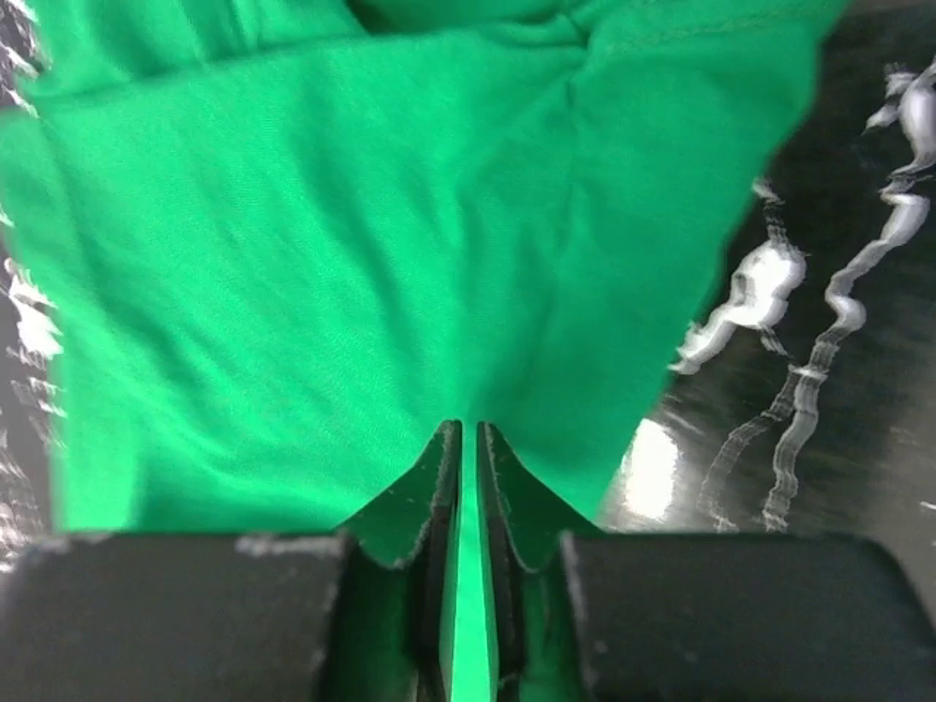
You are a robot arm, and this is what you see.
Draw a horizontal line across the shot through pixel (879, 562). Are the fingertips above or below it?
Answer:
above
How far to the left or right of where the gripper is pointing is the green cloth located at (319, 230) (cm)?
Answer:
left by 3.9 centimeters
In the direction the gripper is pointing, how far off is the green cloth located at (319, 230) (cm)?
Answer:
4.2 centimeters
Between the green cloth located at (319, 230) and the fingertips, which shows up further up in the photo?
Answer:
the green cloth located at (319, 230)
